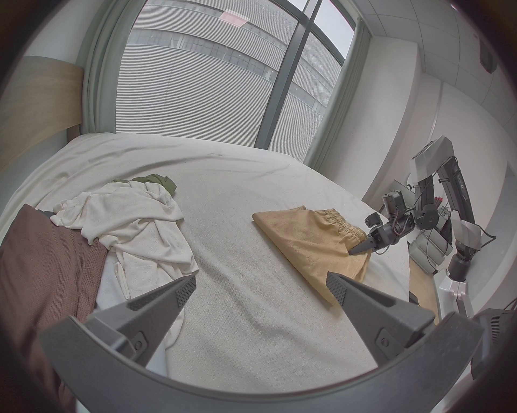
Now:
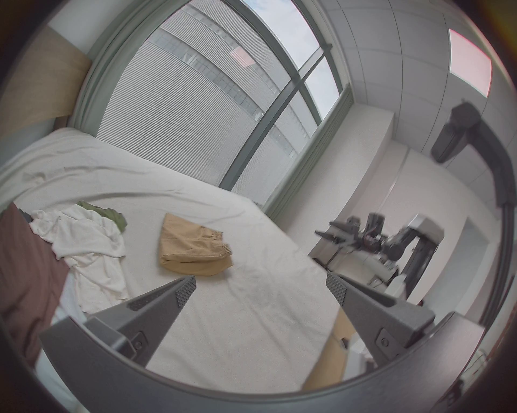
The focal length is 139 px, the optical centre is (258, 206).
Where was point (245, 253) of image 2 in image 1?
[309, 201]
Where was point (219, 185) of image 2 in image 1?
[254, 147]
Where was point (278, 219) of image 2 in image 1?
[320, 172]
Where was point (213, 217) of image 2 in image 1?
[263, 171]
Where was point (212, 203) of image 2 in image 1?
[255, 160]
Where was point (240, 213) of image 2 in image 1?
[286, 166]
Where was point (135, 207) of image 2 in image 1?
[180, 171]
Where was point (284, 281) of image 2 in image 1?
[355, 225]
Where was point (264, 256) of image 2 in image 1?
[327, 203]
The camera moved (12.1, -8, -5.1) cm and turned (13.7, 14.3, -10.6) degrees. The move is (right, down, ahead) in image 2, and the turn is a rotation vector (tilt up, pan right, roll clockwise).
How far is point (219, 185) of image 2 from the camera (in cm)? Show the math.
In image 1: (254, 147)
Lens distortion: small
Without the rotation = (254, 147) rotated by (-13.7, -14.3, 10.6) degrees = (228, 179)
Parallax in x = 228 - 219 = 9 px, too small to triangulate
Depth by eye ≈ 158.8 cm
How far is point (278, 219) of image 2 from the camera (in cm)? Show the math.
In image 1: (320, 172)
Lens distortion: small
Without the rotation = (320, 172) rotated by (-13.7, -14.3, 10.6) degrees = (283, 215)
Parallax in x = 283 - 278 = 5 px, too small to triangulate
Depth by eye ≈ 229.9 cm
